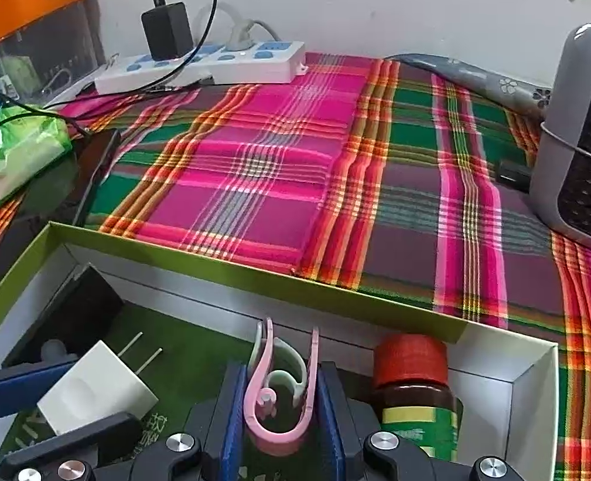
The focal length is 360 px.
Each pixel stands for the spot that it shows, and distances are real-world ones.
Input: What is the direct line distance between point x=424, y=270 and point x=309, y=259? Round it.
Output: 6 cm
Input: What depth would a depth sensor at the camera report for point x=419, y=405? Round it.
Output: 9 cm
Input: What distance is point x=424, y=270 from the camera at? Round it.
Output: 17 cm
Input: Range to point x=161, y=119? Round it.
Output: 30 cm
